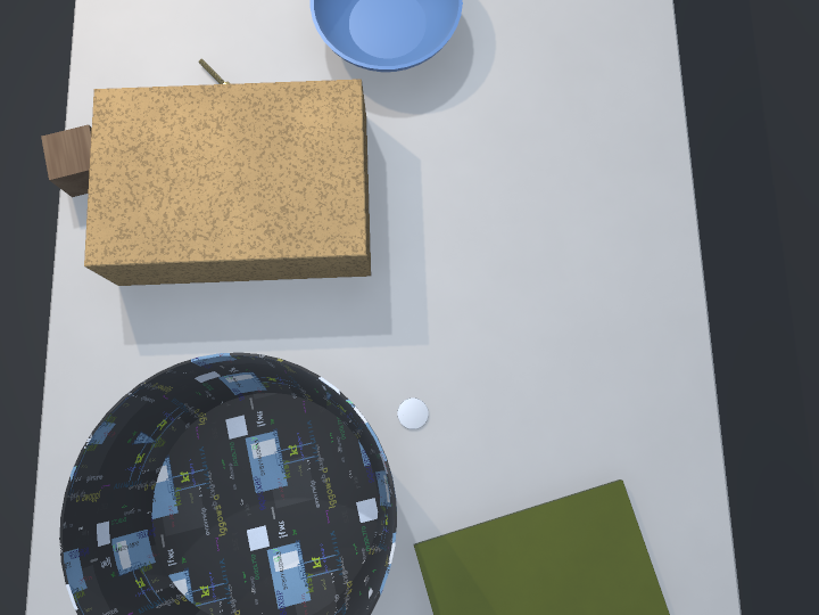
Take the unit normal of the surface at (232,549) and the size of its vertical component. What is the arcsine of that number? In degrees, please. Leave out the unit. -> 90
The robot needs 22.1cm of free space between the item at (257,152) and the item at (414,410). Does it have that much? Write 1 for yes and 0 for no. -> 0
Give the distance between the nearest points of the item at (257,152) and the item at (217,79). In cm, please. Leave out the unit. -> 2.6
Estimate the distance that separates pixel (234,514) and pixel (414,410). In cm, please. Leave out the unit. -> 15.7
